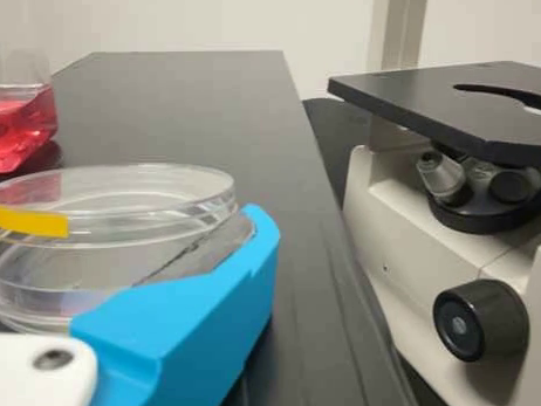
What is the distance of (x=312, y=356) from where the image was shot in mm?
155

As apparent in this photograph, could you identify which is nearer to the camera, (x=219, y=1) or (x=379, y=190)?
(x=379, y=190)

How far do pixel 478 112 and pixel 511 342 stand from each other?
132mm

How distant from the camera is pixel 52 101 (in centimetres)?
32.4

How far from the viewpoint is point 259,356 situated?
0.507ft

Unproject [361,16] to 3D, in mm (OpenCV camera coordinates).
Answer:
(188, -387, 1053)

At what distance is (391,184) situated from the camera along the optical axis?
432mm

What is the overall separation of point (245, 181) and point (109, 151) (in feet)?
0.323

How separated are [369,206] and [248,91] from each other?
0.492 feet

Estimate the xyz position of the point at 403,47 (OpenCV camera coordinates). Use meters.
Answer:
(0.118, -0.139, 0.455)

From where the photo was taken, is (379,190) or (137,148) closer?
(137,148)

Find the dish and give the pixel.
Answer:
(107, 236)

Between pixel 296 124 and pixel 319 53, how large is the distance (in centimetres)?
76.1

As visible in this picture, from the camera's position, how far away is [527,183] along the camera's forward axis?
34.8 centimetres

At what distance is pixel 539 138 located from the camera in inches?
10.58

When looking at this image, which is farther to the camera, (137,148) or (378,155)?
(378,155)

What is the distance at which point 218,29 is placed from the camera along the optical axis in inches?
40.46

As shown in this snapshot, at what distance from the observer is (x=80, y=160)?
298 millimetres
